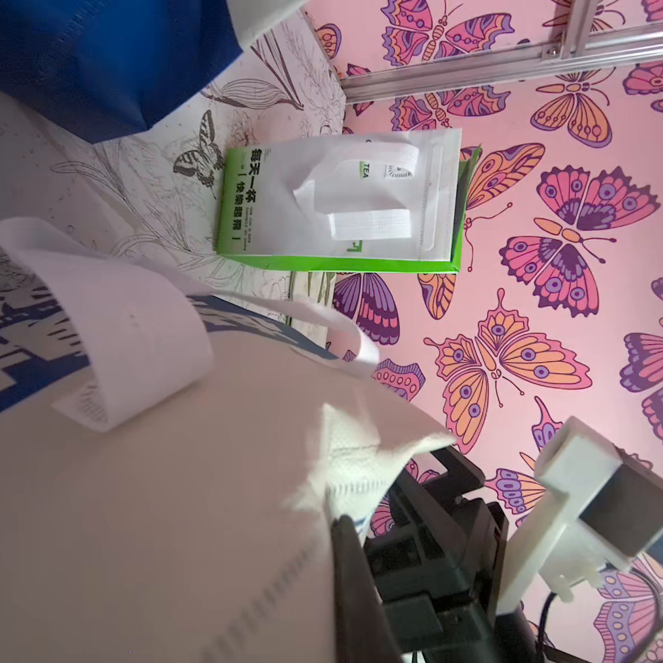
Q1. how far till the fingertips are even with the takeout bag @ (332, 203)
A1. approximately 0.323 m

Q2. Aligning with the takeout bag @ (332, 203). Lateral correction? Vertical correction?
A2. right 0.002 m, then up 0.022 m

